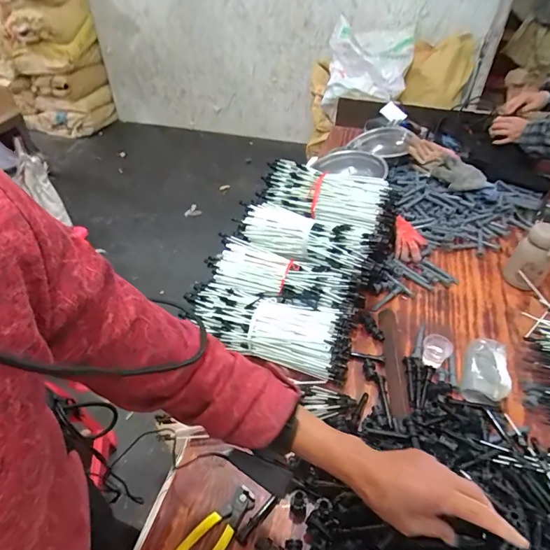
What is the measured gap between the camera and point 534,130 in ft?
4.062

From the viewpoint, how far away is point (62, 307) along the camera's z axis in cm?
24.5

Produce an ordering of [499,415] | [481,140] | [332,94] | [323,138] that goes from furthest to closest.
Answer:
[323,138], [332,94], [481,140], [499,415]

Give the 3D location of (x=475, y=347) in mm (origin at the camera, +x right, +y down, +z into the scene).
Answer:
(365, 132, 728)

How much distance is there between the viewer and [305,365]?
2.338ft

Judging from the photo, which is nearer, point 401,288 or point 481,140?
point 401,288

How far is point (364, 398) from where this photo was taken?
704 millimetres

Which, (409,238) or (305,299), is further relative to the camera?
(409,238)

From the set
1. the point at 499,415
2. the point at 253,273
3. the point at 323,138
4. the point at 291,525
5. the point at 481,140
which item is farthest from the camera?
the point at 323,138

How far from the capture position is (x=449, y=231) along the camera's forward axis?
3.523ft

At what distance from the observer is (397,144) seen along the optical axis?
130.2cm

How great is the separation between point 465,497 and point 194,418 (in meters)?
0.288

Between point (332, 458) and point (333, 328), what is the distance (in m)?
0.288

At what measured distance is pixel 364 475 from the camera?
40.9 cm

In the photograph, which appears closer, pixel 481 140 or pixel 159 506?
pixel 159 506

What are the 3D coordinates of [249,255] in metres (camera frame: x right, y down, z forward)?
(-0.054, -0.041, 0.849)

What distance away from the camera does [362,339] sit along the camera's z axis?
31.50 inches

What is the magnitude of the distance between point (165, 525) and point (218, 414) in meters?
0.272

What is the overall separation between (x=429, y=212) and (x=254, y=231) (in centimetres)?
54.6

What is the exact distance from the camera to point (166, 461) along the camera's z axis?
4.789ft

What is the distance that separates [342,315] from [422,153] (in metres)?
0.748

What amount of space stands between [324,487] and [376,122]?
132.9cm

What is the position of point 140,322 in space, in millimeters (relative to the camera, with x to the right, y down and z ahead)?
(-111, 39, 328)
